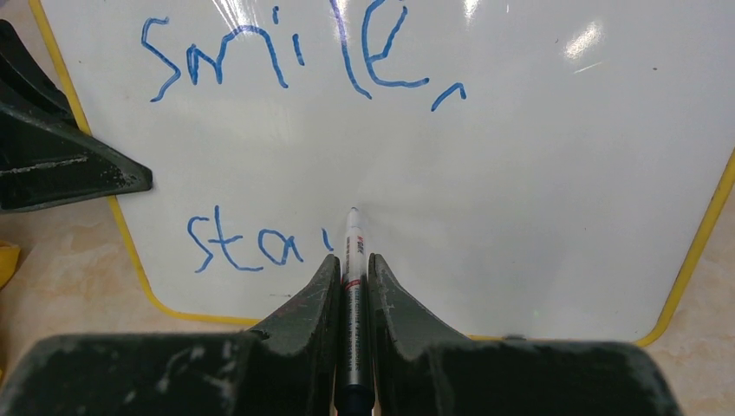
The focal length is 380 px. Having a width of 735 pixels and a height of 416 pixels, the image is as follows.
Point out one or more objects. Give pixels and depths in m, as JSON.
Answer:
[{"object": "white marker", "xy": [353, 260], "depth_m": 0.145}]

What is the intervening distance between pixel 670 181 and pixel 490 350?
214mm

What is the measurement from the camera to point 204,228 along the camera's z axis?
0.24 m

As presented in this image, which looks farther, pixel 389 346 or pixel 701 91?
pixel 701 91

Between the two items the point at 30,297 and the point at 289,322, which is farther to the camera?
the point at 30,297

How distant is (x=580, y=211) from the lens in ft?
0.67

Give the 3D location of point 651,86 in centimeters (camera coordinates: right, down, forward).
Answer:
(13.1, -5.8, 17.1)

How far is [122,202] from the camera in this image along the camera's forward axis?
0.797ft

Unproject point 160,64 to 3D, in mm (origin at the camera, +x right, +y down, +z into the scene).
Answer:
(-110, -77, 196)

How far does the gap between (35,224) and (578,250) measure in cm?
45.8

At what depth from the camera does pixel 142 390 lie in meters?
0.03

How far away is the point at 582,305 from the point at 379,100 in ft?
0.58

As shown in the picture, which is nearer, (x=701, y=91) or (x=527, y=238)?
(x=701, y=91)

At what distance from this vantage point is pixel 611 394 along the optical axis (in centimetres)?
3.1

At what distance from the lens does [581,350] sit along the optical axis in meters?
0.03

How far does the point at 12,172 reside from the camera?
0.21 m

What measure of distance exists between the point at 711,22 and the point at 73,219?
474 mm

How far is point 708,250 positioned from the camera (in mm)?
293
